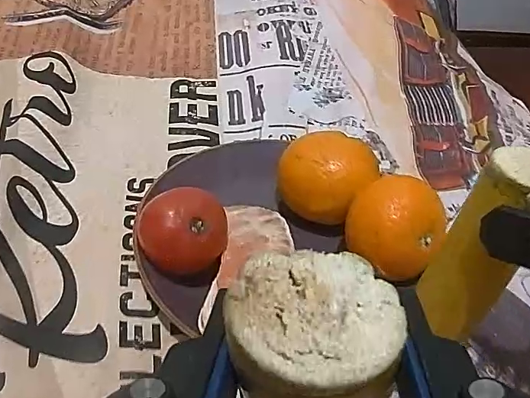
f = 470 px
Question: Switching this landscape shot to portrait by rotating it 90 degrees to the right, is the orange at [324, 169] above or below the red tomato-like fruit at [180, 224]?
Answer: below

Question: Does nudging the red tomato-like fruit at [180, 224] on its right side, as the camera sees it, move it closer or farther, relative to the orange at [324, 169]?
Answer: farther

